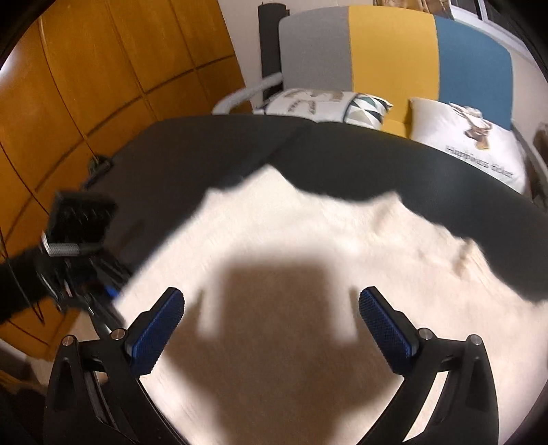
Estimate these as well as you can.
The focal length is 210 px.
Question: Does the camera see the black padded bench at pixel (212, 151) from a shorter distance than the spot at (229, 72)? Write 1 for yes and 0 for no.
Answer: 1

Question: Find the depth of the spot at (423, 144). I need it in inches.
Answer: 11 inches

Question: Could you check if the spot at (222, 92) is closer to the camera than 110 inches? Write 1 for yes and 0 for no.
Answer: 1

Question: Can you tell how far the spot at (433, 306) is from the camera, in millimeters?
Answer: 127 millimeters

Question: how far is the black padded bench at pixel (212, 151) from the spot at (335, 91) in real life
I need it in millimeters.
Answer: 635 millimeters

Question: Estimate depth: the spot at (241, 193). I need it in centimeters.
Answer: 23 centimeters

